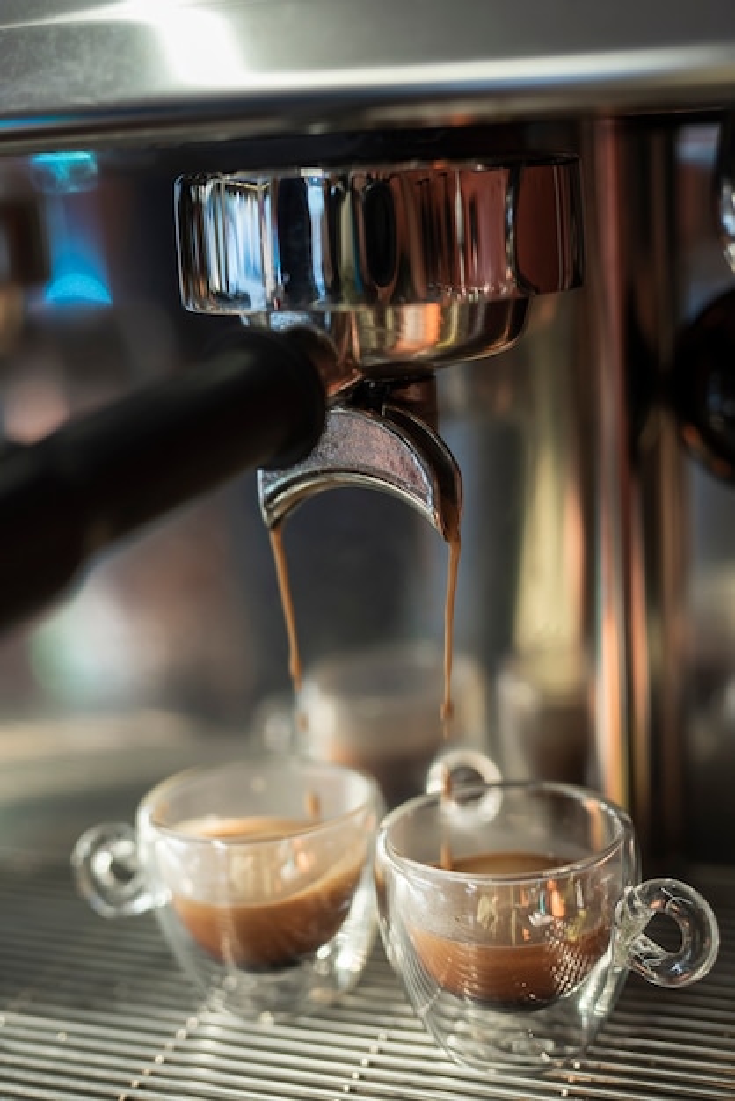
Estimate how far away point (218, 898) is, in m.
0.498
